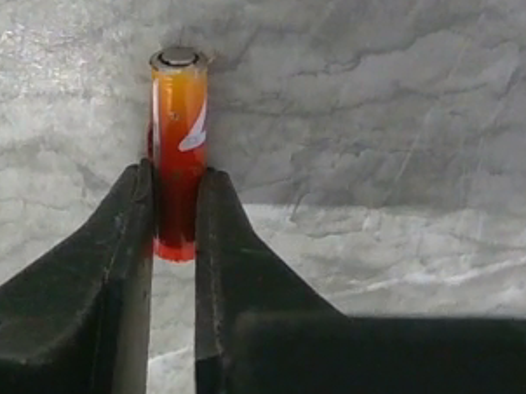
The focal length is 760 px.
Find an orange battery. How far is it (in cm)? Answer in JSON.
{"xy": [176, 121], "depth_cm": 13.6}
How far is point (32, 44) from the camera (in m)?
0.141
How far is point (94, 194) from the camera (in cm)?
15.5
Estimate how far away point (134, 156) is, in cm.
15.1
